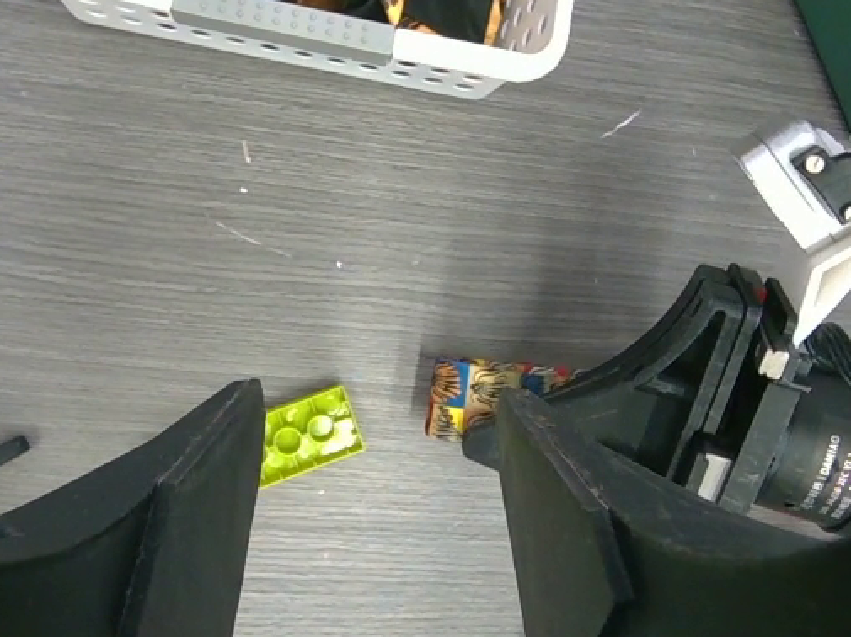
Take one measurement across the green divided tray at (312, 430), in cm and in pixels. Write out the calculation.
Physical span ~ 3.1 cm
Edges: (290, 404), (314, 467)
Span in the image = sqrt((314 - 290)**2 + (467 - 404)**2) = 67 px
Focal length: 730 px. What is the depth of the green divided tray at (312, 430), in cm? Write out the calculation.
Depth = focal length * physical span / span in the image = 730 * 3.1 / 67 = 33.8 cm
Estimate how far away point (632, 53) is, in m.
0.369
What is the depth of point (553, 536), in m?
0.096
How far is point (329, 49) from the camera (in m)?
0.269
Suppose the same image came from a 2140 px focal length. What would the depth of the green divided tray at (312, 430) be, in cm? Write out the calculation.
Depth = focal length * physical span / span in the image = 2140 * 3.1 / 67 = 99.0 cm
